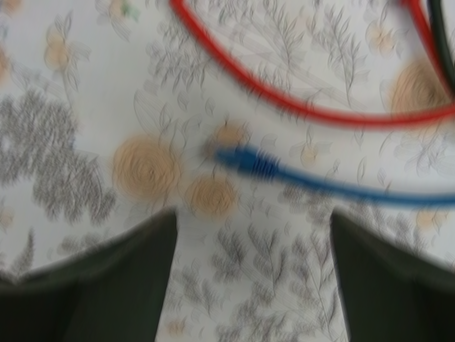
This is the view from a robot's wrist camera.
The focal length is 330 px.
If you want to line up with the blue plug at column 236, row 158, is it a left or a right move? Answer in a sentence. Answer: From the hand's current position, the blue plug at column 236, row 158 is to the left.
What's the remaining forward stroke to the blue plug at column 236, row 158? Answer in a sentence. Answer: Along the tool axis, the blue plug at column 236, row 158 sits beyond the tool tip by 46mm.
